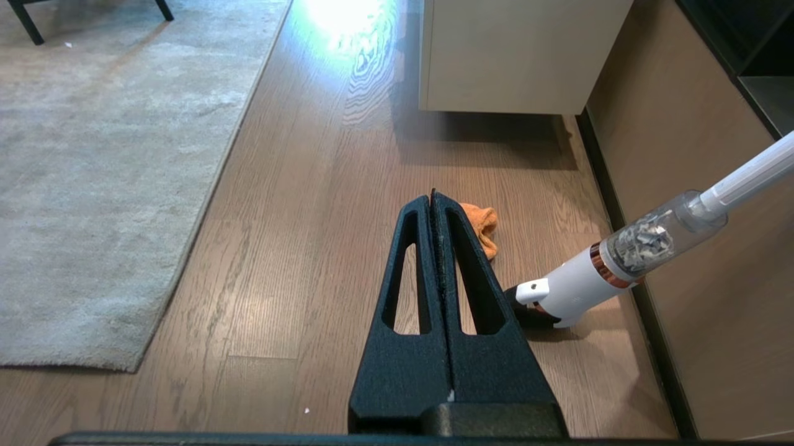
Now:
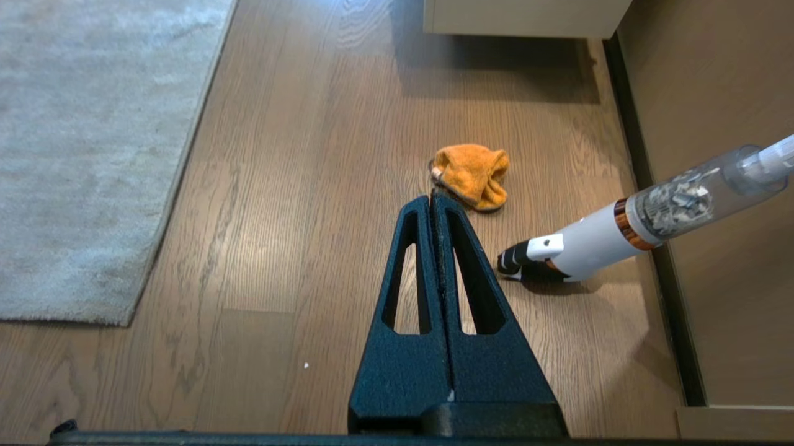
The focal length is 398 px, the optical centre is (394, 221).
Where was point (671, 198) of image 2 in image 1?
[636, 237]
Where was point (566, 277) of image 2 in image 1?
[555, 322]
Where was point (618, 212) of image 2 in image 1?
[593, 254]
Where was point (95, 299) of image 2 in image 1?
[107, 344]
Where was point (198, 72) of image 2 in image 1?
[218, 143]
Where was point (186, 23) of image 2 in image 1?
[211, 103]
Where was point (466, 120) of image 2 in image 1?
[458, 184]
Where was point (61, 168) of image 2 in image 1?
[87, 225]
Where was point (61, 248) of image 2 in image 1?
[79, 297]
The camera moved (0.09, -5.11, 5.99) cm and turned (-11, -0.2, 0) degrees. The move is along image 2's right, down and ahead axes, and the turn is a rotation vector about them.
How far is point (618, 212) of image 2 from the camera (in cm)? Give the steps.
Match in image 1: (593, 254)
Lens distortion: small
Without the rotation = (593, 254) rotated by (11, 0.2, 0) degrees = (595, 177)
Disparity in y = 177 − 212 = -35 px
Pixels from centre = 177 − 221 = -44 px
Depth = (focal length × move down − pixels from centre × move ahead) ÷ disparity = (398 × (-5.11) − (-44) × 5.99) ÷ (-35) = (-2033.78 − (-263.56)) ÷ (-35) = -1770.22 ÷ (-35) = 50.6 cm
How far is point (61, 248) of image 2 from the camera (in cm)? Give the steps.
Match in image 1: (79, 297)
Lens distortion: small
Without the rotation = (79, 297) rotated by (11, 0.2, 0) degrees = (87, 220)
Disparity in y = 220 − 248 = -28 px
Pixels from centre = 220 − 221 = -1 px
Depth = (focal length × move down − pixels from centre × move ahead) ÷ disparity = (398 × (-5.11) − (-1) × 5.99) ÷ (-28) = (-2033.78 − (-5.99)) ÷ (-28) = -2027.79 ÷ (-28) = 72.4 cm
